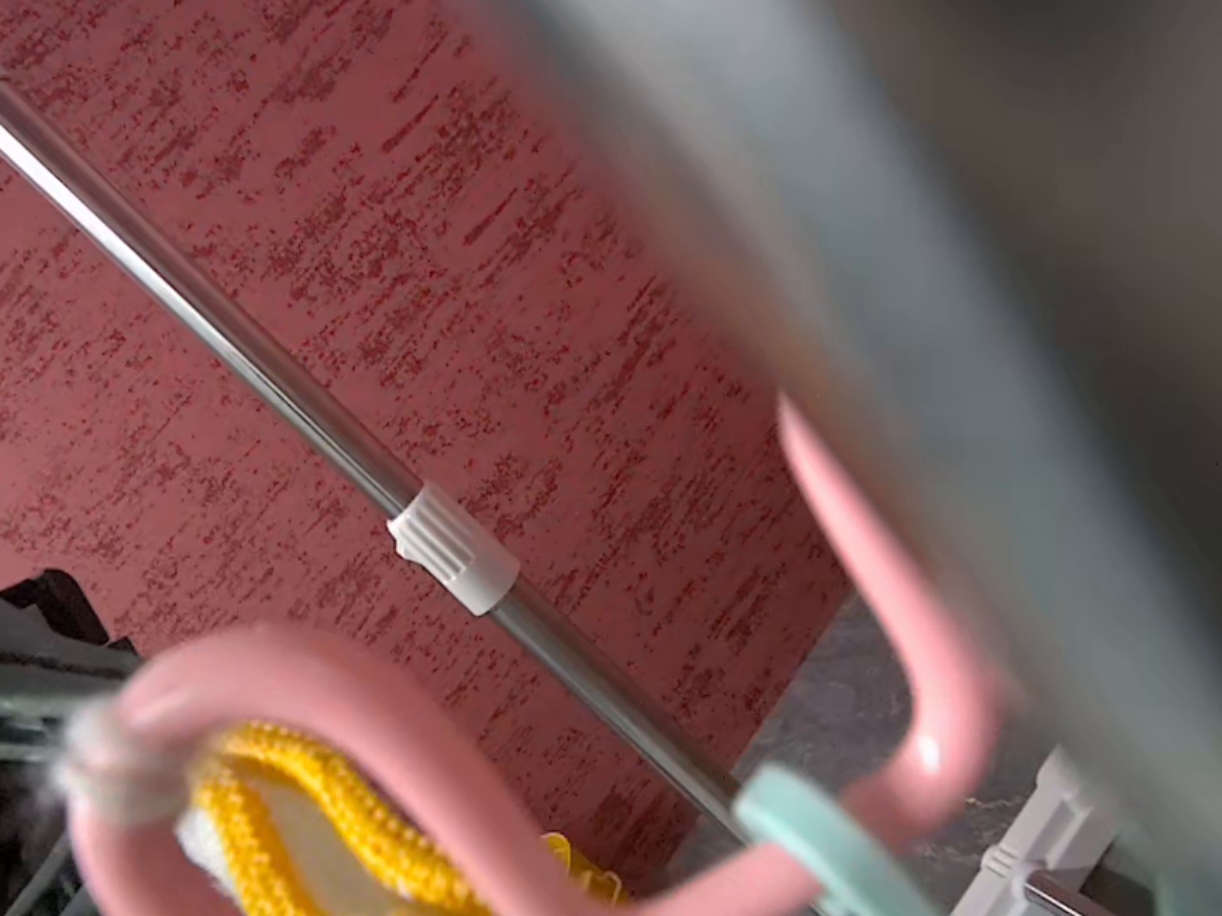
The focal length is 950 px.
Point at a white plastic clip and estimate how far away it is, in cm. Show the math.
Position in the image: (439, 531)
Edges: (405, 505), (501, 597)
Span in pixels = √((501 − 405)² + (597 − 505)²) = 133 px
True span ≈ 5.1 cm
Distance from the camera = focal length × true span ÷ span in pixels = 950 × 5.1 ÷ 133 = 36.4 cm
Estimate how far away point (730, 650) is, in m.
0.918
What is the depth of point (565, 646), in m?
0.407
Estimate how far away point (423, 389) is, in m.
0.771
